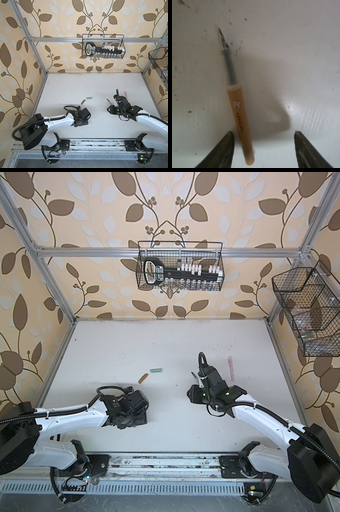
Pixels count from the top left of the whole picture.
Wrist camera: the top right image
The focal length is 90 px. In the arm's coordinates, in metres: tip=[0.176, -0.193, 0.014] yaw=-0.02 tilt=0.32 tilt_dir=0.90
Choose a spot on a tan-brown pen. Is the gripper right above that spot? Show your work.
Tan-brown pen: pixel (238, 110)
Where the gripper would land: (262, 131)
Gap right in the image ≈ -0.023 m
Gap up in the image ≈ 0.030 m
Image right, in the arm's axes = (cos(yaw), sin(yaw)) = (cos(-0.02), sin(-0.02)) = (1.000, -0.020)
Image up, in the arm's axes = (-sin(yaw), cos(yaw)) = (0.020, 1.000)
Move = gap right × image right + gap up × image up = -0.023 × (1.000, -0.020) + 0.030 × (0.020, 1.000) = (-0.022, 0.030) m
Target = tip + move = (0.176, -0.193) + (-0.022, 0.030) = (0.154, -0.163) m
Length of the move = √((-0.022)² + 0.030²) = 0.037 m
Lined up (within 0.02 m)? 0.037 ≥ 0.02, so no
